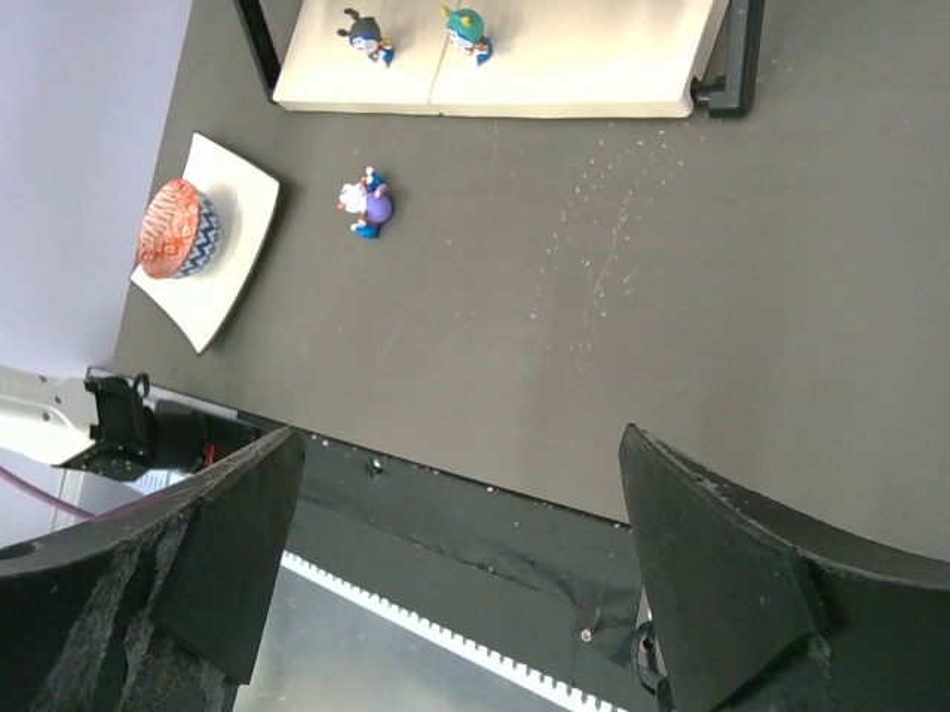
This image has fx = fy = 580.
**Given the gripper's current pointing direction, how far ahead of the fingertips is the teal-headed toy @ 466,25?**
I'd say 40.4 cm.

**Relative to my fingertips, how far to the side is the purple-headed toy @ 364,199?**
About 9.7 cm to the left.

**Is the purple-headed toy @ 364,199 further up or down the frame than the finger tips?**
In the frame, the purple-headed toy @ 364,199 appears further up.

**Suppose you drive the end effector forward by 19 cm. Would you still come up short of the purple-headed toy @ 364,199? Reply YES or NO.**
YES

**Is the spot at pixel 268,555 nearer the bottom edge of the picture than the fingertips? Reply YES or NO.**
YES.

